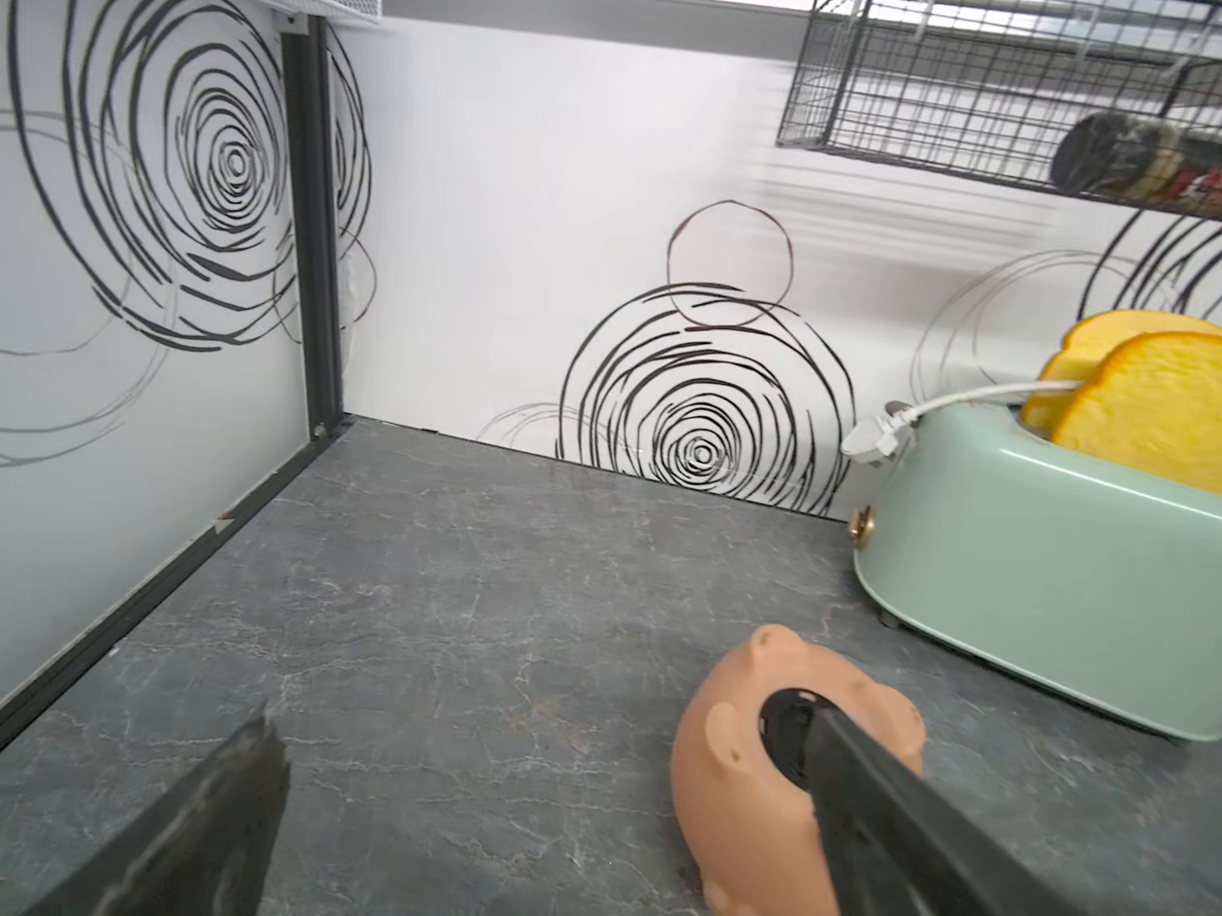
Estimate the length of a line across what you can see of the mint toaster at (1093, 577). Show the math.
Actual size ≈ 15.0 cm
Edge pixels: (1060, 692), (1125, 467)
Size in the image = √((1125 - 1060)² + (692 - 467)²) = 234 px
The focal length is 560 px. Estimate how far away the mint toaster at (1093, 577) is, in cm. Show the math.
Depth = focal length × actual size / size in the image = 560 × 15.0 / 234 = 35.9 cm
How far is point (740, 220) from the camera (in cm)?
53.8
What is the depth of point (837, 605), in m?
0.464
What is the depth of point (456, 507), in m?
0.511
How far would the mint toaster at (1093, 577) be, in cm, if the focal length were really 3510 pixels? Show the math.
Depth = focal length × actual size / size in the image = 3510 × 15.0 / 234 = 225.0 cm
